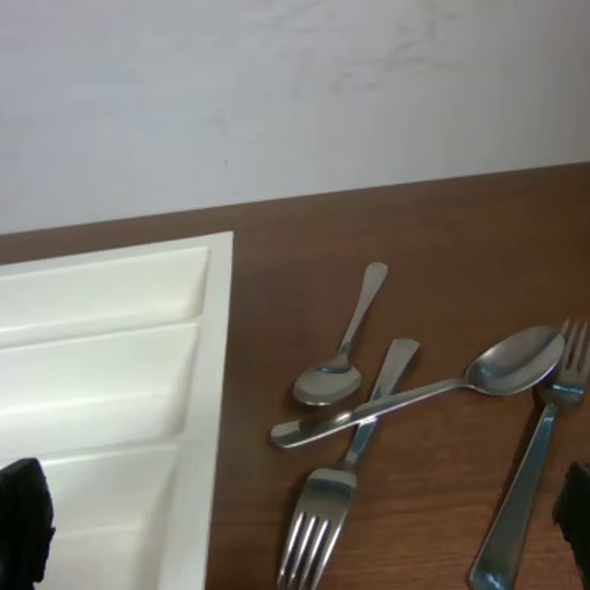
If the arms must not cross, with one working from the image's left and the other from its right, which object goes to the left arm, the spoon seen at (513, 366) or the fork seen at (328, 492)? the fork
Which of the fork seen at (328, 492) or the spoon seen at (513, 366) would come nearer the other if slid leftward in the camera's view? the spoon
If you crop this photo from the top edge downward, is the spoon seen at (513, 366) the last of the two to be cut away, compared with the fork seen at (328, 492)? no
